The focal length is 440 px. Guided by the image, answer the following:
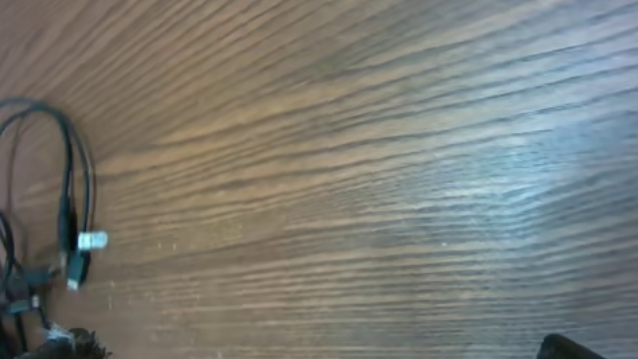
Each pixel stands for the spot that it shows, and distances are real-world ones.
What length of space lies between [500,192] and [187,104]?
0.18m

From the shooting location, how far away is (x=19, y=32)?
35.7 cm

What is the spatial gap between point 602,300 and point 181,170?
0.724 ft

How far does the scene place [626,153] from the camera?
0.15 metres

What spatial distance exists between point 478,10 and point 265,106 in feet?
0.37

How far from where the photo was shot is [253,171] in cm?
23.6

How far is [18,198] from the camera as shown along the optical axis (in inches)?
13.77

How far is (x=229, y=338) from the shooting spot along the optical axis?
241 millimetres

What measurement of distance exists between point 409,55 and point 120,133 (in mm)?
198

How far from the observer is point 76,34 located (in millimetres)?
319

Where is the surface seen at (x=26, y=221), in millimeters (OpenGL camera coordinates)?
(-230, -33, -343)

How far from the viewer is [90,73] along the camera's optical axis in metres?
0.31

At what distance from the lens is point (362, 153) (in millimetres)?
206

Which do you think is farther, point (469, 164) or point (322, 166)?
point (322, 166)

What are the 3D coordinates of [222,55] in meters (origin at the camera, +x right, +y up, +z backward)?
(-0.054, 0.070, -0.250)

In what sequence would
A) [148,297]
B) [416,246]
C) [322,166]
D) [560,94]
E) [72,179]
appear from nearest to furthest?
[560,94] → [416,246] → [322,166] → [148,297] → [72,179]

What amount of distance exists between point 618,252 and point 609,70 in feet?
0.22

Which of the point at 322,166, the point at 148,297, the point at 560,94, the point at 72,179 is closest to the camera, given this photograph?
the point at 560,94

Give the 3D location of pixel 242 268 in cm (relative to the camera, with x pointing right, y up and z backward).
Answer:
(-4.1, -4.9, -23.8)

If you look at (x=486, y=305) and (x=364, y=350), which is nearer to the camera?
(x=486, y=305)

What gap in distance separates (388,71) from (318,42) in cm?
4.2

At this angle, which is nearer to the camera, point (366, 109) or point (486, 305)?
point (486, 305)

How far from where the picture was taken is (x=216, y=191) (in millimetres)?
249
